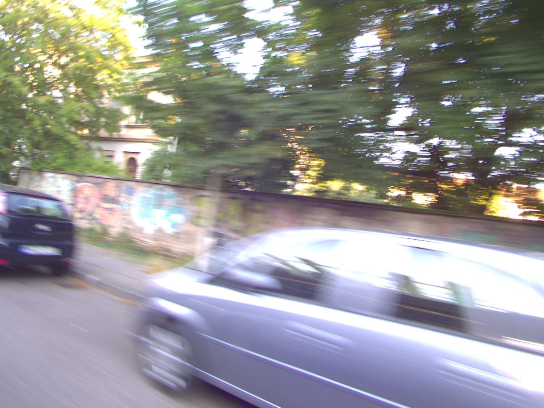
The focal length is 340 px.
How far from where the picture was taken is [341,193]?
17.7 meters

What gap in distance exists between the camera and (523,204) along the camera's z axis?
36.5 ft

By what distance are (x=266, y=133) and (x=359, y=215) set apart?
8.30 feet

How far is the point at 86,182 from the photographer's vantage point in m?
11.8

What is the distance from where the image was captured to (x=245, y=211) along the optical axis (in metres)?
8.37

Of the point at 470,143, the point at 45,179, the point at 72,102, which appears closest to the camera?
the point at 470,143

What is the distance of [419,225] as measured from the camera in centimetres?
641

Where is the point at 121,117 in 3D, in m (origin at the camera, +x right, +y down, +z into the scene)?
(-7.84, -4.33, 17.42)

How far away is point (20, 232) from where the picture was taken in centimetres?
521

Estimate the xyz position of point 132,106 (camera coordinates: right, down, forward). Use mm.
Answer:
(-2520, -1694, 6046)

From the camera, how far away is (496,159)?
8.72 m

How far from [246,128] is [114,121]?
1546 centimetres

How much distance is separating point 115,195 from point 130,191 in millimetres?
756

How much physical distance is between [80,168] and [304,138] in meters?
11.7

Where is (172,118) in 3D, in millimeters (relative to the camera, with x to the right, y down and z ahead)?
(-2128, -1743, 7155)

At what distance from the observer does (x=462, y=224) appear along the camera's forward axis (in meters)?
6.07

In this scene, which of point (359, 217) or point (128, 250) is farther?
point (128, 250)

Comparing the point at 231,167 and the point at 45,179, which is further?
the point at 45,179

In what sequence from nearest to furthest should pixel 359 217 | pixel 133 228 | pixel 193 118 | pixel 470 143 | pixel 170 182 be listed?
pixel 470 143 < pixel 193 118 < pixel 359 217 < pixel 170 182 < pixel 133 228

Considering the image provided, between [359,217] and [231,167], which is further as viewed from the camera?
[359,217]

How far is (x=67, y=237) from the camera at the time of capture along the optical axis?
589cm

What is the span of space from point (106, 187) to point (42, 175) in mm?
4234

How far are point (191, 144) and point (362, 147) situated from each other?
134 inches
